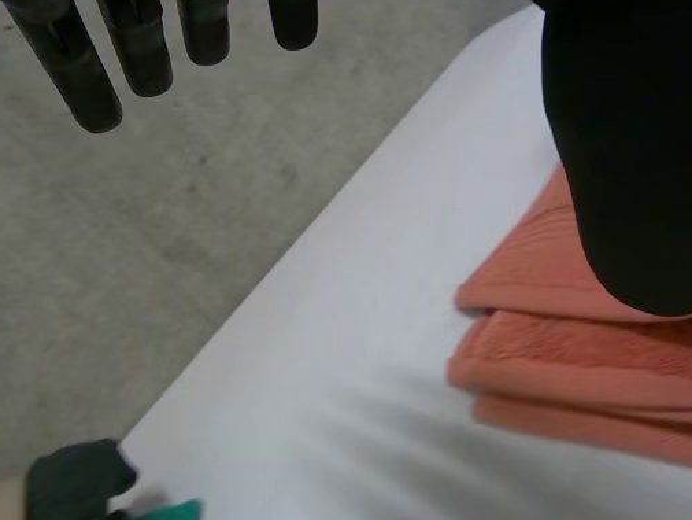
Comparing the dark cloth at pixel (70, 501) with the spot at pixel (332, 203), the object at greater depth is the spot at pixel (332, 203).
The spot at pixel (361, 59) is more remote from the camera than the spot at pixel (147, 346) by 6.4 inches.
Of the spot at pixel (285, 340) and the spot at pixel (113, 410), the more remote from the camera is the spot at pixel (113, 410).
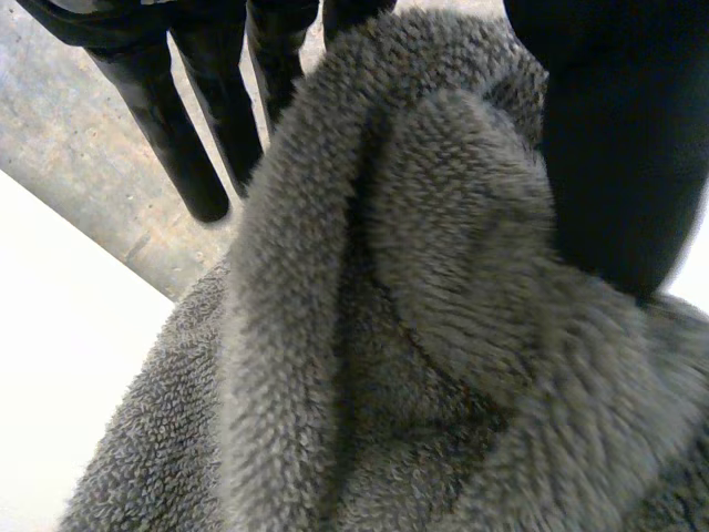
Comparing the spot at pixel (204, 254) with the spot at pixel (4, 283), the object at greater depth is the spot at pixel (204, 254).
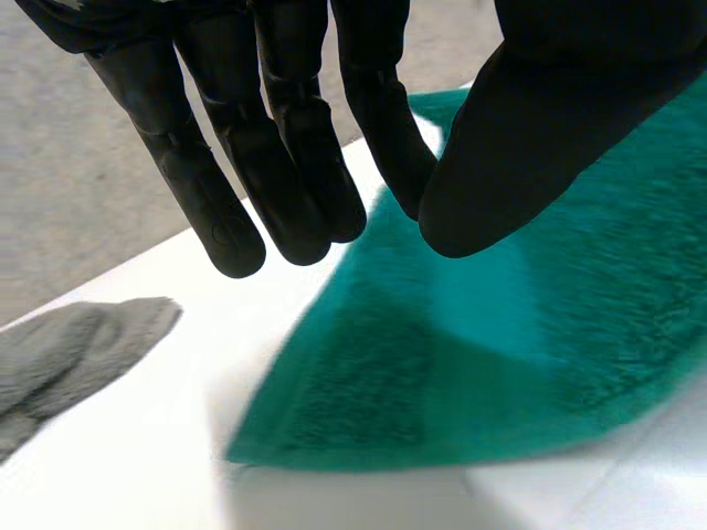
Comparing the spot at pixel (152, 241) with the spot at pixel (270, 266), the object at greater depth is the spot at pixel (152, 241).
